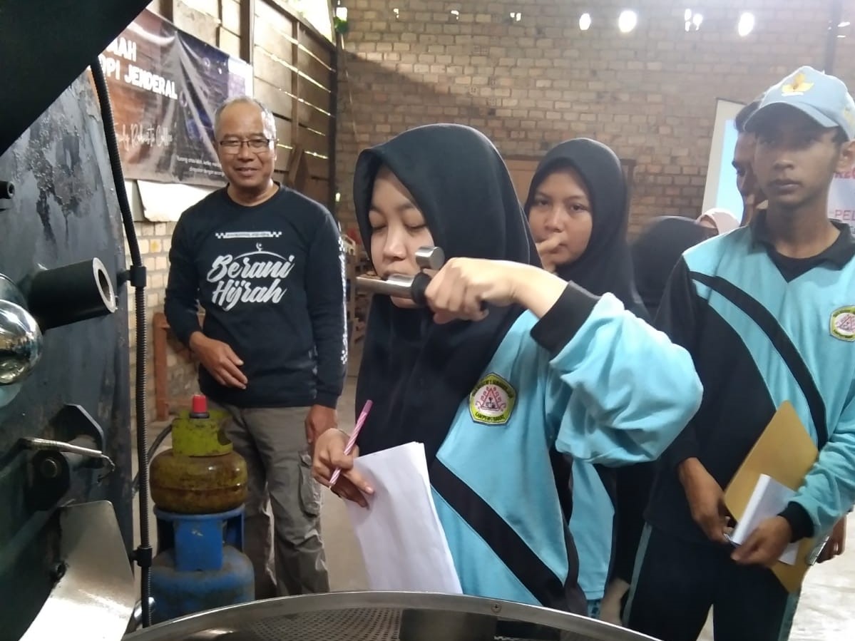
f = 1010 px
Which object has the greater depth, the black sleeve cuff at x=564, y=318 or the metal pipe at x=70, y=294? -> black sleeve cuff
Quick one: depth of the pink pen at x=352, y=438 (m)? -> 1.494
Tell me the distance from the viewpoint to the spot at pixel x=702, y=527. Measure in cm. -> 176.4
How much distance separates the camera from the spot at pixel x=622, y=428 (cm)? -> 124.9
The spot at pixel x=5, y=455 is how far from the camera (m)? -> 1.015
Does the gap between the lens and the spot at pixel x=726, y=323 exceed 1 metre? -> yep
